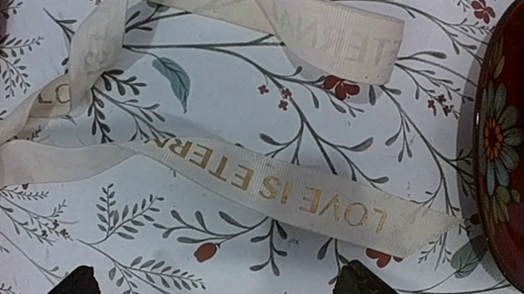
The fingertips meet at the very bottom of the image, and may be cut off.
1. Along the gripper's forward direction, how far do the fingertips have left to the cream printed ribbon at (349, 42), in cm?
It's 4.3 centimetres.
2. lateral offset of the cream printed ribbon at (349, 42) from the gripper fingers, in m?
0.044 metres right.
